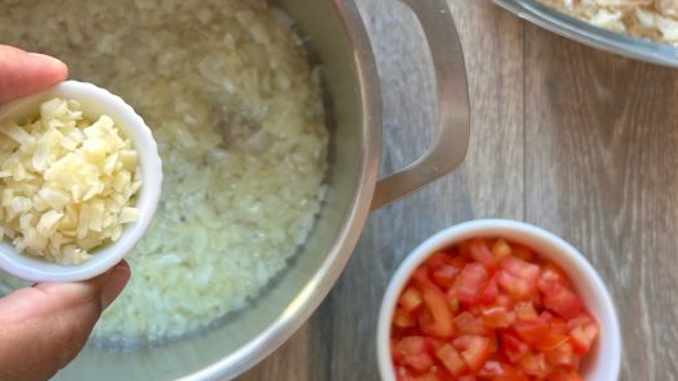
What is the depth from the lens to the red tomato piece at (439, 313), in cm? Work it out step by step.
Edges: (432, 283), (443, 338)
Physical size across the view ≈ 2.5 cm
Apparent size = √((443 - 432)² + (338 - 283)²) = 56 px
Focal length ≈ 840 px
Depth = focal length · physical size / apparent size = 840 · 2.5 / 56 = 37.5 cm
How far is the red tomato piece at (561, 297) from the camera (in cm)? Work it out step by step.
Edges: (542, 270), (574, 318)
Physical size across the view ≈ 2.7 cm
Apparent size = √((574 - 542)² + (318 - 270)²) = 58 px
Depth = focal length · physical size / apparent size = 840 · 2.7 / 58 = 39.1 cm
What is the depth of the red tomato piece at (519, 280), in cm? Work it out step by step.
Edges: (498, 272), (537, 284)
Physical size across the view ≈ 1.8 cm
Apparent size = √((537 - 498)² + (284 - 272)²) = 41 px
Depth = focal length · physical size / apparent size = 840 · 1.8 / 41 = 36.9 cm
